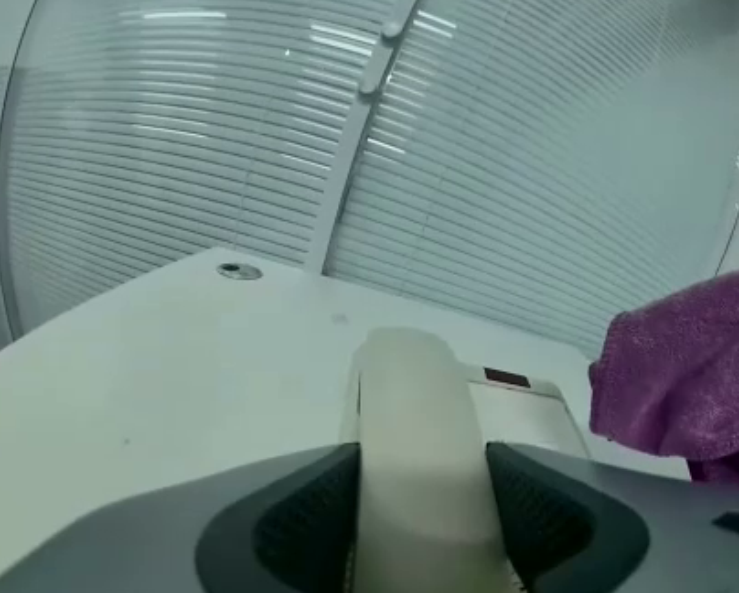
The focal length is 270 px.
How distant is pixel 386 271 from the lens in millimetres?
541

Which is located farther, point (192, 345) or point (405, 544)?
point (192, 345)

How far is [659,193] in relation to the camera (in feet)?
1.388

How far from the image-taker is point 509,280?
20.89 inches

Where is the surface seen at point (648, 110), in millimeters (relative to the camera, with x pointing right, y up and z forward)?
(604, 447, 365)

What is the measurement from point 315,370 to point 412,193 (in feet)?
1.214

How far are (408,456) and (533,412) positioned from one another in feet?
0.395

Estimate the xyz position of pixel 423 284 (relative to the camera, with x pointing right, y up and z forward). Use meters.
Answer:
(0.107, 0.024, 0.546)

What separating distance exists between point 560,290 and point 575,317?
95mm

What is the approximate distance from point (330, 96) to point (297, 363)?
1.434 ft

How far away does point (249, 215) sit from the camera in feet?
1.637

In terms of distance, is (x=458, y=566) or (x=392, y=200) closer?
(x=458, y=566)

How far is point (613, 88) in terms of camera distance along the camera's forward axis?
366 mm

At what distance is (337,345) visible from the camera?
0.306 m

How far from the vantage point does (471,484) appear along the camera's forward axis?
0.078 metres

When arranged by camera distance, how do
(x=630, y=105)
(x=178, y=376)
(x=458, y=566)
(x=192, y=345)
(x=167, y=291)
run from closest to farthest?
(x=458, y=566) → (x=178, y=376) → (x=192, y=345) → (x=167, y=291) → (x=630, y=105)

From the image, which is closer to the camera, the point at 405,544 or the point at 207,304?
the point at 405,544

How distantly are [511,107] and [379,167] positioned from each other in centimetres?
27.5

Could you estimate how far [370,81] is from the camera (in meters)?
0.396

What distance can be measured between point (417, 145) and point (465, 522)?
0.521m

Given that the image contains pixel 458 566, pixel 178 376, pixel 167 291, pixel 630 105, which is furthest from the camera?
pixel 630 105

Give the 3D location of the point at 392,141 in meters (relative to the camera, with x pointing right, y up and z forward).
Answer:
(0.033, 0.274, 0.457)

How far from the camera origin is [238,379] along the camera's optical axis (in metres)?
0.213
